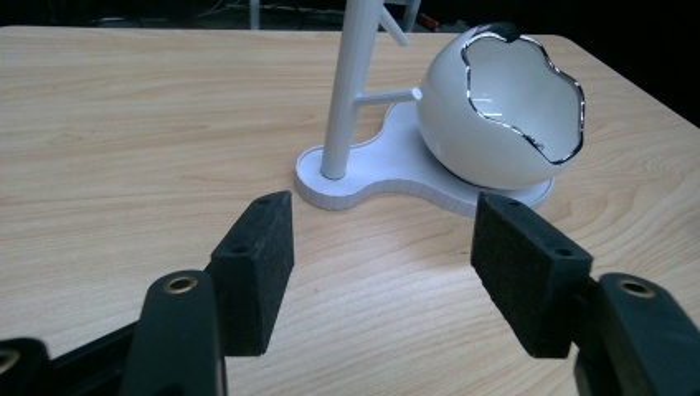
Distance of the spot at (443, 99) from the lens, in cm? Close to 25.3 centimetres.
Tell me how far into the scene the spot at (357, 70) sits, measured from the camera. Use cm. It's about 21.3 centimetres away.
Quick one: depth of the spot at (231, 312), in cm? The depth is 7.3 centimetres.
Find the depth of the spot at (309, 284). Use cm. Roughly 23.1 centimetres from the viewpoint.
